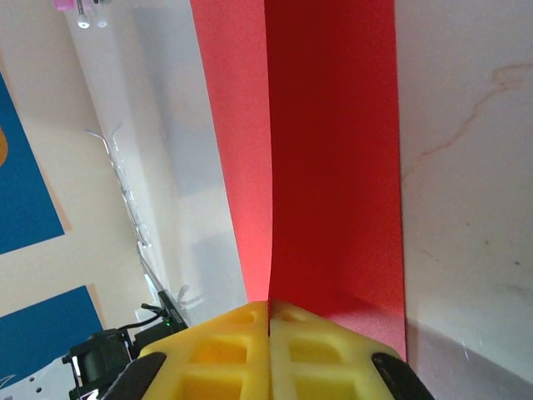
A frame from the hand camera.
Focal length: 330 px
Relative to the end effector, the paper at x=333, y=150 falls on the right.
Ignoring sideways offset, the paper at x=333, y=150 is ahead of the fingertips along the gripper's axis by 15 mm.
